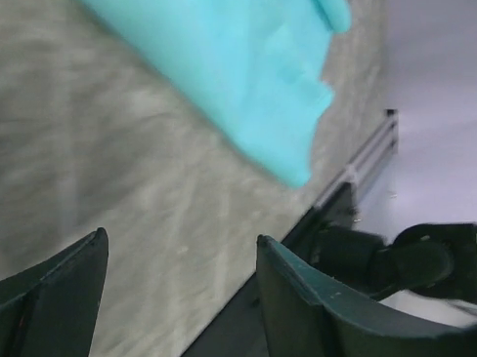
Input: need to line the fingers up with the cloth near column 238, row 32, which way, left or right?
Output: right
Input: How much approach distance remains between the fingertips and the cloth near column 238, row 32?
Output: 16 cm
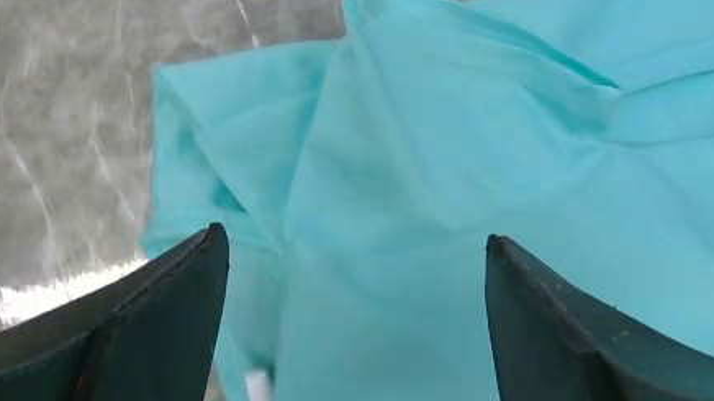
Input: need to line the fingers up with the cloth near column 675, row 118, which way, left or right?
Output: right
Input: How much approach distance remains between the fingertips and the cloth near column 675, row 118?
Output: 19 cm
